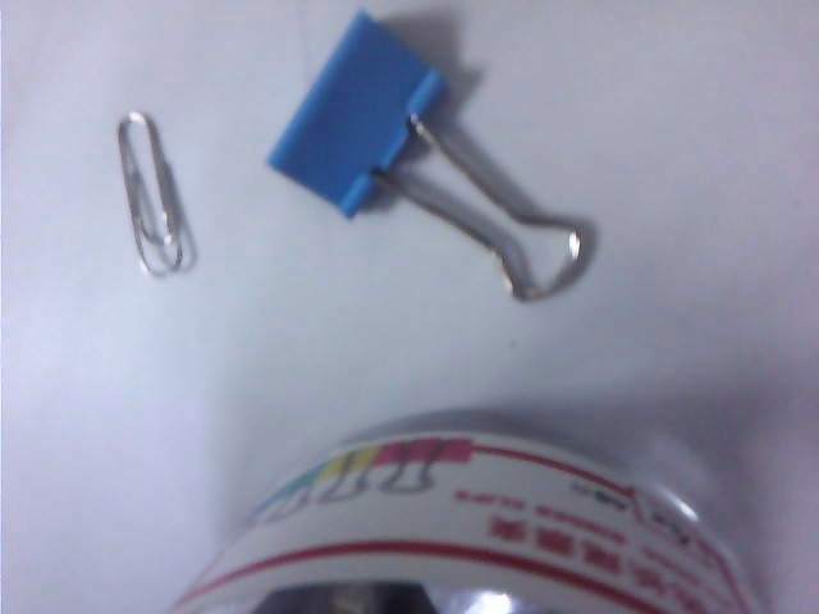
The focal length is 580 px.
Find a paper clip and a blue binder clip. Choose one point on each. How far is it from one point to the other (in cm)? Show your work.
Paper clip: pixel (166, 242), depth ~ 10.4 cm
Blue binder clip: pixel (367, 101), depth ~ 8.5 cm
Offset across the image ~ 4.2 cm
Depth offset = 10.4 - 8.5 = 1.9 cm
Total distance = sqrt(offset across the image**2 + depth offset**2) = sqrt(4.2**2 + 1.9**2) = 4.6 cm
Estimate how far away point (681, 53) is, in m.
0.082
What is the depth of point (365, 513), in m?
0.078
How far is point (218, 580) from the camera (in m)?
0.080
